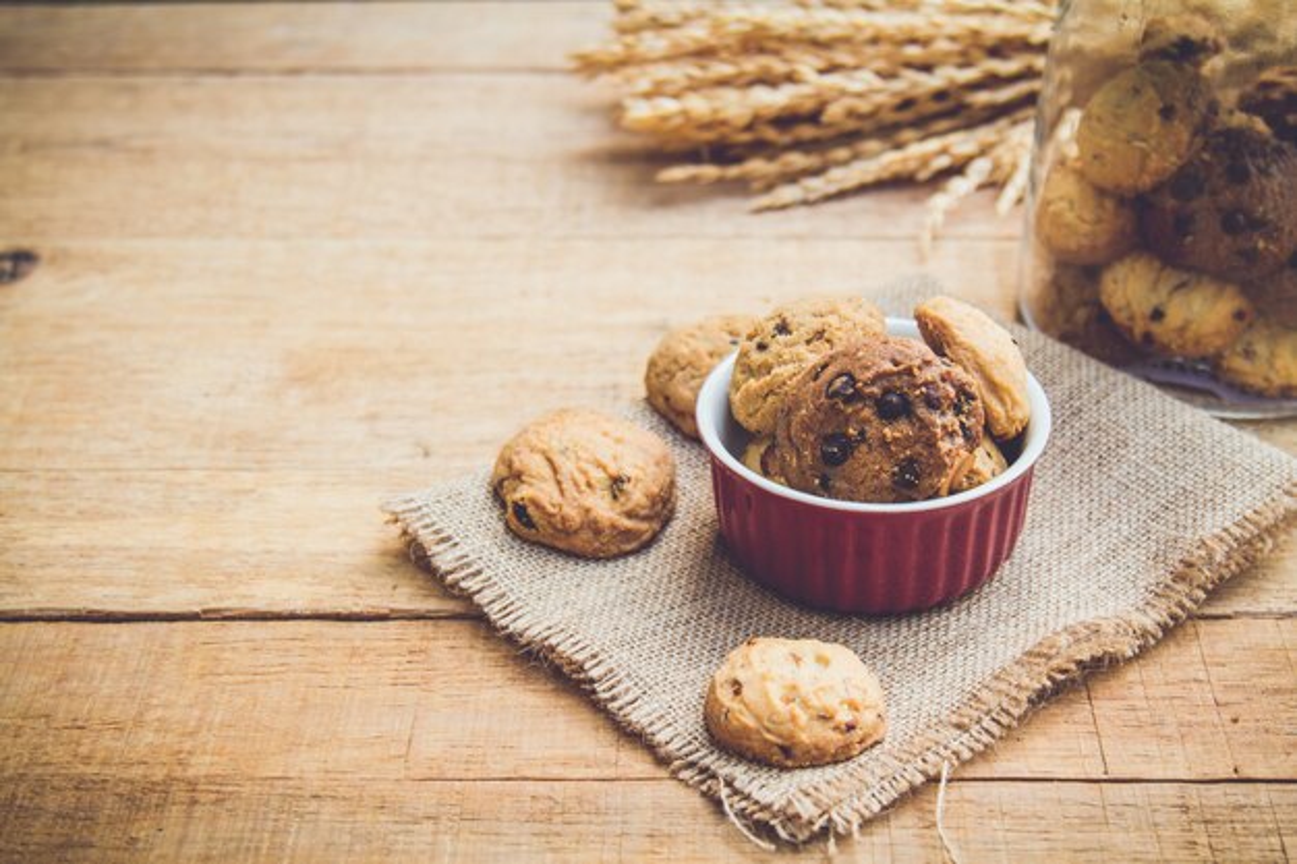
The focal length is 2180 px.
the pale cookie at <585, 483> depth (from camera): 58.2 cm
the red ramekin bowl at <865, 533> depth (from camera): 54.1 cm
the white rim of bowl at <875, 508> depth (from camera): 53.2 cm
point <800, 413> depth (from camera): 53.7 cm
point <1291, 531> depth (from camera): 59.9 cm
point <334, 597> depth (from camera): 59.0 cm
